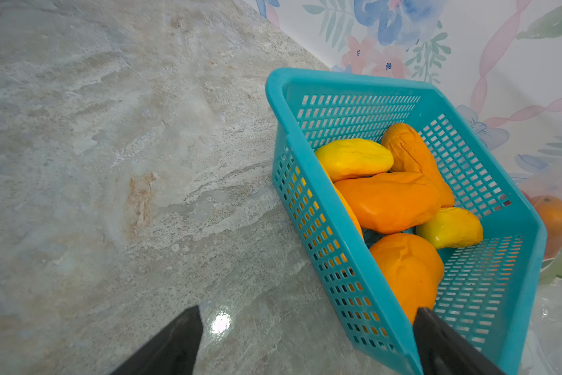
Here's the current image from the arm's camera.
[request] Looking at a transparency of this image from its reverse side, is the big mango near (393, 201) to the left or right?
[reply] left
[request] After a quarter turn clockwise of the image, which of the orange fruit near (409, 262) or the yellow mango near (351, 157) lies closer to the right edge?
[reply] the yellow mango
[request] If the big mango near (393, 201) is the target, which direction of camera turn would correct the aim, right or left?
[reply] right
